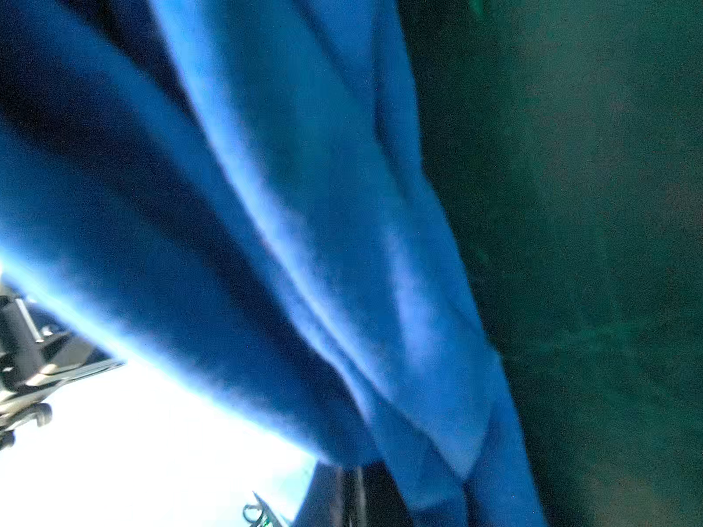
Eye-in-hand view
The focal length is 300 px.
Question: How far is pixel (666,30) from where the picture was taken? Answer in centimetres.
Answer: 3.0 centimetres

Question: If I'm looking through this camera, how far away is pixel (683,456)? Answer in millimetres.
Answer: 44 millimetres

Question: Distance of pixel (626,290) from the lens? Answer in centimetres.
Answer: 4.1 centimetres

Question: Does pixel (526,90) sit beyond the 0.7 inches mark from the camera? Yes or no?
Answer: Yes

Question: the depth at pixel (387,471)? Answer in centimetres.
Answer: 6.8 centimetres

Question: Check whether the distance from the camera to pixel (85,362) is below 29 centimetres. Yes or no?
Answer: Yes

